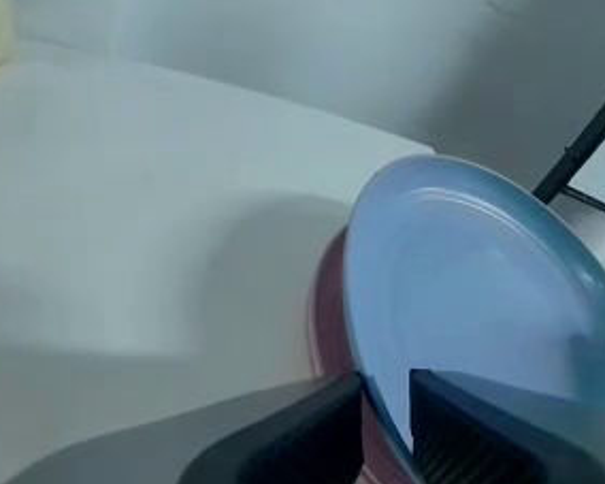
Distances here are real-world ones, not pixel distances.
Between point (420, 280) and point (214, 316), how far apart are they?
0.124 m

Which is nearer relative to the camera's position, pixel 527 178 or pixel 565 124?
pixel 565 124

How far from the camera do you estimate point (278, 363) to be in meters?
0.190

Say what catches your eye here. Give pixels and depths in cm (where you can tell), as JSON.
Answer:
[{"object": "blue plate", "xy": [484, 291], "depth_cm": 16.5}, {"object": "pink plate", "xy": [333, 314]}]

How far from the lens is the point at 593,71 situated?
0.550 metres

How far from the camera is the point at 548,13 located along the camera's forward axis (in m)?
0.465

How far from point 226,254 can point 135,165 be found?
11.5cm

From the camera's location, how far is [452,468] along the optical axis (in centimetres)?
7.4

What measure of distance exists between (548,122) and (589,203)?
0.320 m

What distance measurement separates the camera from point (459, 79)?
59.5cm

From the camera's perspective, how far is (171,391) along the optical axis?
16.2cm

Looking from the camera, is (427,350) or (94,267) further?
(94,267)

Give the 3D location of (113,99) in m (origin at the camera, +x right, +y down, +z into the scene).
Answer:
(-0.203, -0.143, 0.311)

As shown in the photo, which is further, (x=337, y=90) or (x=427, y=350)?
(x=337, y=90)

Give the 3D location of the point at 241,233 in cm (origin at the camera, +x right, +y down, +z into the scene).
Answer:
(-4.7, -0.6, 25.2)

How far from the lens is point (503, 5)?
0.467 meters

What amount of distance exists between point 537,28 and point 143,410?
0.871 metres

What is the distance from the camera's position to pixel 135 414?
0.486 ft
